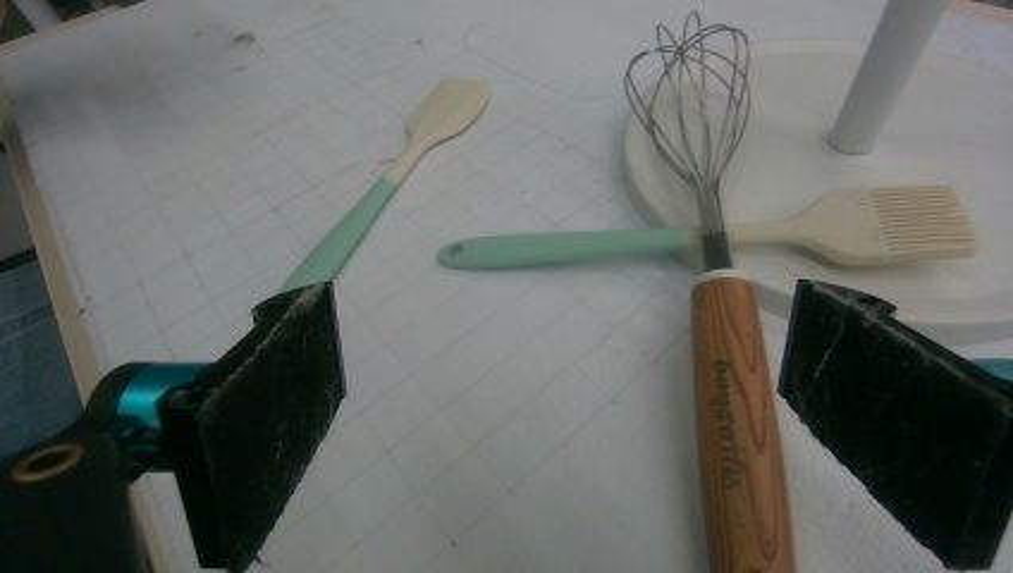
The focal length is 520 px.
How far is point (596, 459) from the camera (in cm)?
17.2
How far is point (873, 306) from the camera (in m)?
0.079
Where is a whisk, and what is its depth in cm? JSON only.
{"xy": [691, 108], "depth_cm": 27.4}
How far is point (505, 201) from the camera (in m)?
0.259
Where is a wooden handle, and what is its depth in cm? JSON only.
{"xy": [746, 519], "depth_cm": 13.9}
